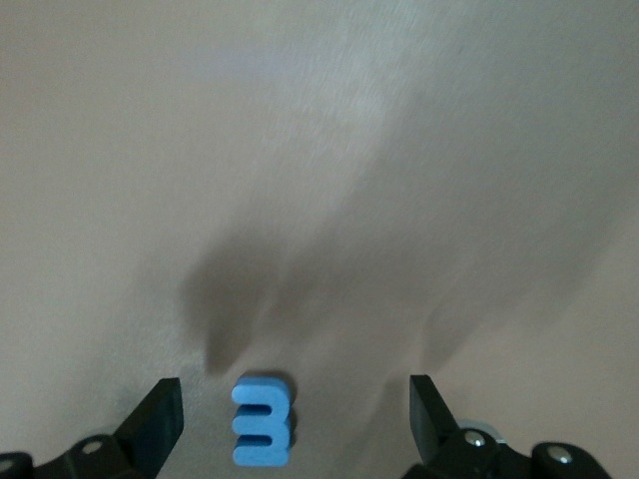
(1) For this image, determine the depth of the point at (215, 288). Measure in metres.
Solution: About 0.164 metres.
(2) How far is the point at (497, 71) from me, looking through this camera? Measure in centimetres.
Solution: About 15.3 centimetres.
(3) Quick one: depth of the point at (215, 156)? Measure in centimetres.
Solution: About 15.8 centimetres.
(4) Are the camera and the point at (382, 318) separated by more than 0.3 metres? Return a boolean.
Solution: False
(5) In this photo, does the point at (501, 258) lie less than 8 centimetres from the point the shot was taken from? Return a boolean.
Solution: False
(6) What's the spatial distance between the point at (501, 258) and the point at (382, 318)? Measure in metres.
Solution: About 0.056 metres.
